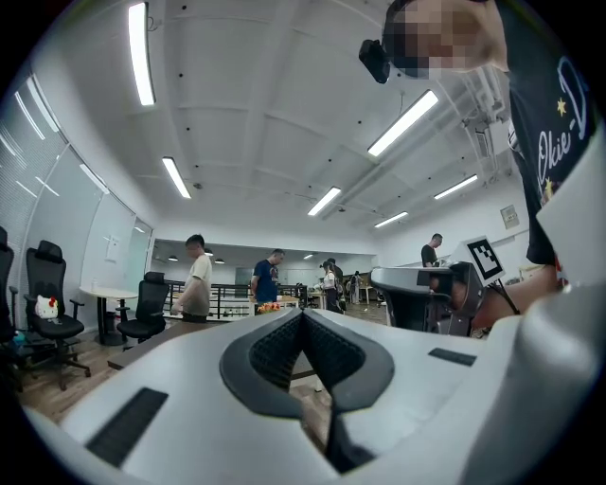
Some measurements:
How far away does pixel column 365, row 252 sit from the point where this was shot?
It's 5.49m away.
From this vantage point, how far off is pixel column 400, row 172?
Somewhere near 2.86m.
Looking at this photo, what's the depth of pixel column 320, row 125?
I'd estimate 2.13m.
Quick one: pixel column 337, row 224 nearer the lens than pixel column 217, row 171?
no
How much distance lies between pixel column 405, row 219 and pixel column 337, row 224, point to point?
Looks like 2.57m.
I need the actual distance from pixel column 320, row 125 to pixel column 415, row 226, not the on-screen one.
I'd say 4.56m.
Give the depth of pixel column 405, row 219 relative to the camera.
It's about 4.52m away.
